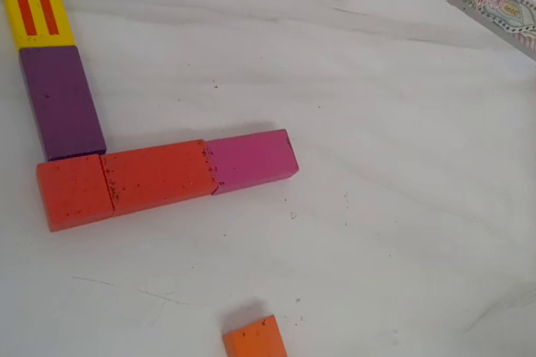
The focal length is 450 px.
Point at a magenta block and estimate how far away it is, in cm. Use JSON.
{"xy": [250, 158], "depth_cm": 27.6}
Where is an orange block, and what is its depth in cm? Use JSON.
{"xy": [254, 346], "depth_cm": 24.2}
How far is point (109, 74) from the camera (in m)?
0.27
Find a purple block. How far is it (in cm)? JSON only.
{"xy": [60, 95], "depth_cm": 23.4}
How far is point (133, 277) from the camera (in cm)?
23.8
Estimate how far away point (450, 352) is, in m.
0.33
